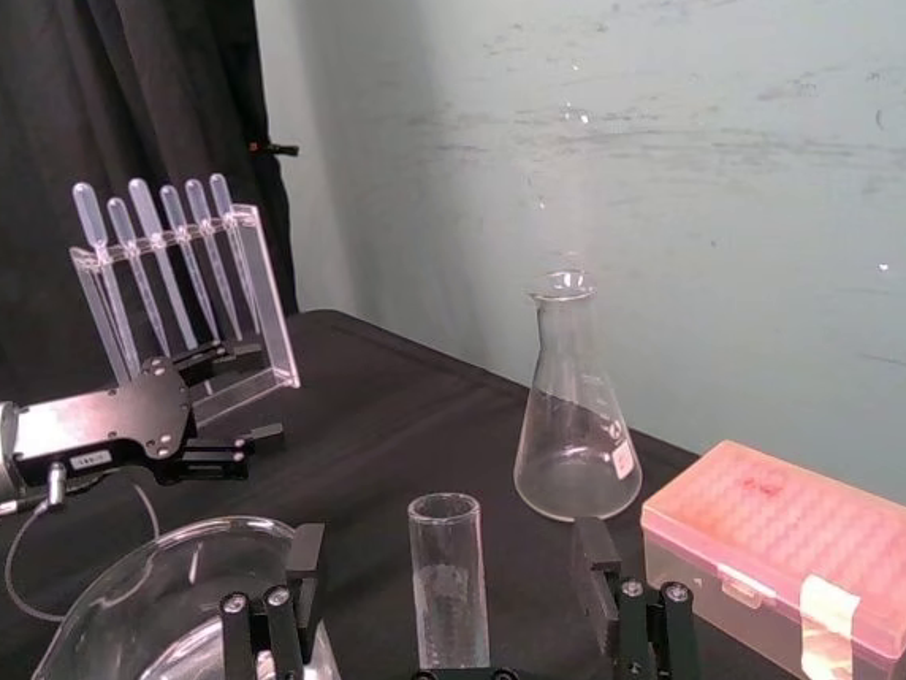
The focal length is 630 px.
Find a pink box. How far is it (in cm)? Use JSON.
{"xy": [795, 558], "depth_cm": 28.5}
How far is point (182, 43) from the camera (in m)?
0.841
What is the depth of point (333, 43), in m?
1.139
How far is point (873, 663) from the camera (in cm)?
25.0
